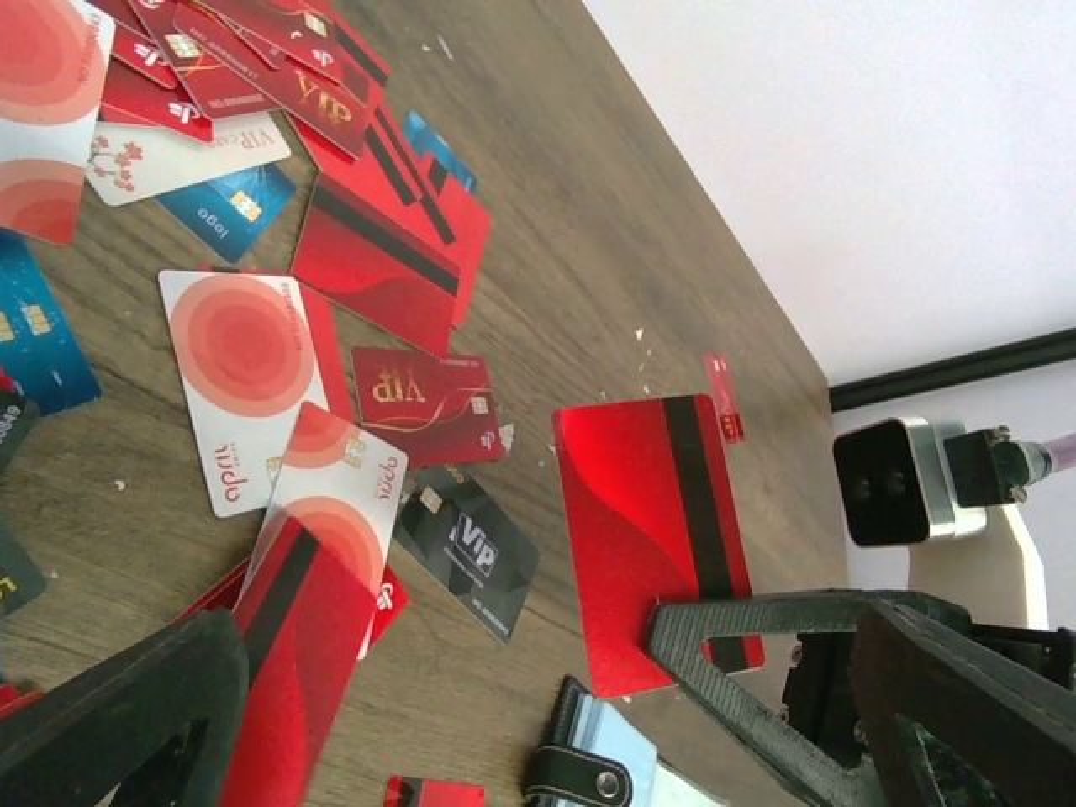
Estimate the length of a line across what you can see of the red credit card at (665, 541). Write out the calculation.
Physical size ≈ 5.1 cm
Opposite edges: (573, 555), (738, 531)
Size in the image = √((738 - 573)² + (555 - 531)²) = 167 px
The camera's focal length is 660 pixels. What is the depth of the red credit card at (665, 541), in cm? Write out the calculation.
Depth = focal length · physical size / size in the image = 660 · 5.1 / 167 = 20.2 cm
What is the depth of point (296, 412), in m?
0.247
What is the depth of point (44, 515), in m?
0.179
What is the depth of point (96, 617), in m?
0.182
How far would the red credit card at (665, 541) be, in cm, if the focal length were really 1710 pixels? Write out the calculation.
Depth = focal length · physical size / size in the image = 1710 · 5.1 / 167 = 52.2 cm
